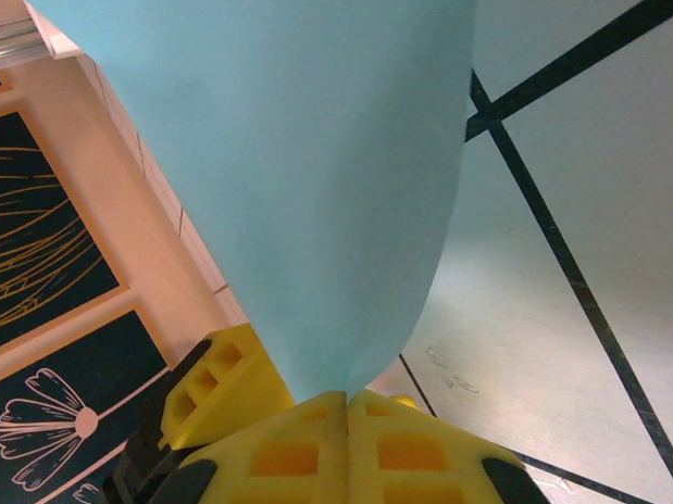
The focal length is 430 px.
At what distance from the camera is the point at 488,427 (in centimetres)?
14.9

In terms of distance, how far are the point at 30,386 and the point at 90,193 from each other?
0.966 feet

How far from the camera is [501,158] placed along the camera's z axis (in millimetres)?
88

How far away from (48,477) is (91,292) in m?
0.264

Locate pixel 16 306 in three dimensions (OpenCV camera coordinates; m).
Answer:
(-0.463, 0.080, 0.616)

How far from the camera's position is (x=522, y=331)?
0.360 ft

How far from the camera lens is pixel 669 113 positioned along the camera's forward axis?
0.061m

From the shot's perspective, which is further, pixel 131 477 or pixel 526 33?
pixel 131 477

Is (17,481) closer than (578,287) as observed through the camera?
No

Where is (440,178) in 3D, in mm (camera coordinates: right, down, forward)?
(24, -17, 100)

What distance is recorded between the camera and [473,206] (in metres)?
0.102

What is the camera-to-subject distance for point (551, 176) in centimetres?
8.1

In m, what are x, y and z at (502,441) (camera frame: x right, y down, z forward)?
(0.057, 0.065, 0.145)

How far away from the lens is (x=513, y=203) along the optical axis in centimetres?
9.2

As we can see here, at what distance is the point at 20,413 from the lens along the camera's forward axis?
1.961 ft

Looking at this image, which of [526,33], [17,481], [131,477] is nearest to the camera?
[526,33]

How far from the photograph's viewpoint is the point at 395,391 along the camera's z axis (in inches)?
8.20

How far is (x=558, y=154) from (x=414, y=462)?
0.060 metres

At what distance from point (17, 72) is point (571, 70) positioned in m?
0.827

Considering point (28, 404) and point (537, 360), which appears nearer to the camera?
point (537, 360)

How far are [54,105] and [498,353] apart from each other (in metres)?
0.774

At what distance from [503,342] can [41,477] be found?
2.377ft

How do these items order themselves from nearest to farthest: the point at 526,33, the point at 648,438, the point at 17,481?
1. the point at 526,33
2. the point at 648,438
3. the point at 17,481
